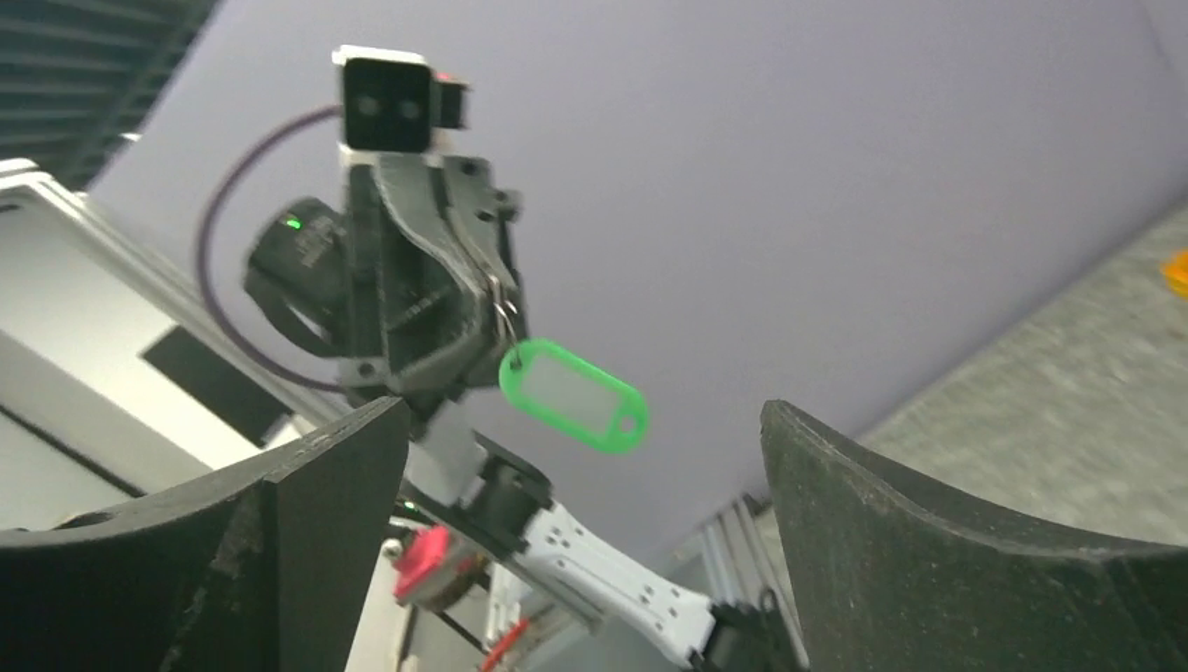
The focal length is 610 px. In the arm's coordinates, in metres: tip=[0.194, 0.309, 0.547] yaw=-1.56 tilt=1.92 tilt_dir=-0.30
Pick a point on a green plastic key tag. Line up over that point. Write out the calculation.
Green plastic key tag: pixel (575, 396)
Where the gripper would land: below the picture
Offset right in the picture ≈ -0.009 m
Offset up in the picture ≈ 0.025 m
Picture right, in the arm's axes = (cos(yaw), sin(yaw)) = (cos(-1.56), sin(-1.56)) = (0.011, -1.000)
Picture up, in the arm's axes = (-sin(yaw), cos(yaw)) = (1.000, 0.011)
Move = offset right × picture right + offset up × picture up = -0.009 × (0.011, -1.000) + 0.025 × (1.000, 0.011) = (0.025, 0.009) m
Goal = tip + move = (0.194, 0.309) + (0.025, 0.009) = (0.219, 0.318) m
Length of the move = √(0.025² + 0.009²) = 0.027 m
Lined up before moving (within 0.02 m)? 0.027 ≥ 0.02, so no
